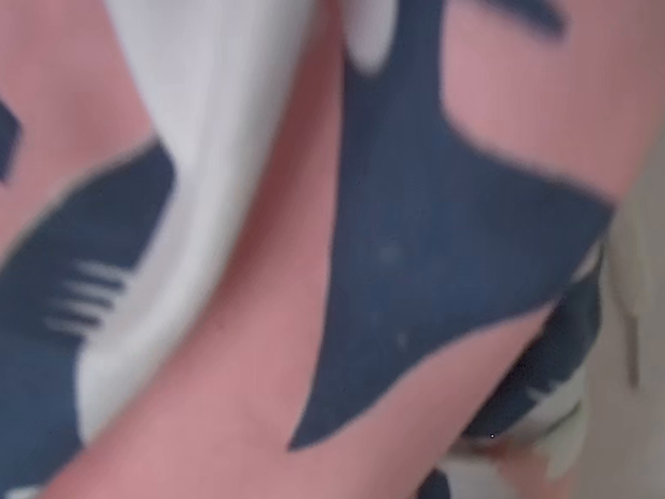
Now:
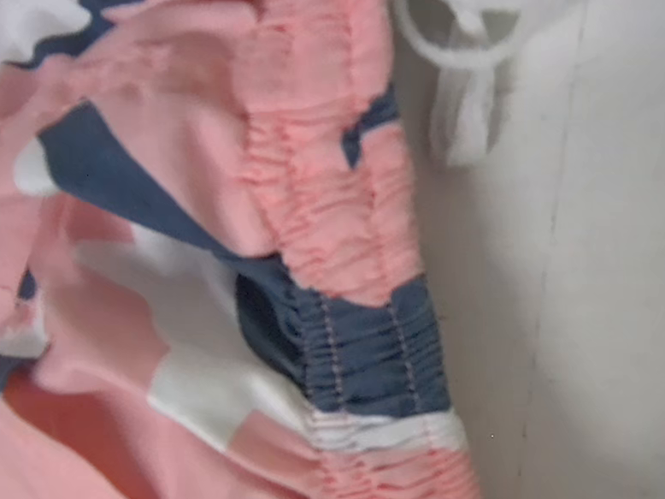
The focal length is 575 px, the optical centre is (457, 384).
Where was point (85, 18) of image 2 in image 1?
out of view
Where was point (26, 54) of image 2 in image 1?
out of view
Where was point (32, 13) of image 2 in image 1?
out of view
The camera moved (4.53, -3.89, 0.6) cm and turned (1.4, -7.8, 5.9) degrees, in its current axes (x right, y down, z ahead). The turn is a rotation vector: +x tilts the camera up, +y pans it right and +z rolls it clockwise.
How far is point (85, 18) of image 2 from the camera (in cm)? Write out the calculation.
Same point in image 1: out of view, so can't triangulate
Estimated depth ~ 10.0 cm
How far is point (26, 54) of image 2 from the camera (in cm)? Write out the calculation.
Same point in image 1: out of view, so can't triangulate
Estimated depth ~ 10.8 cm
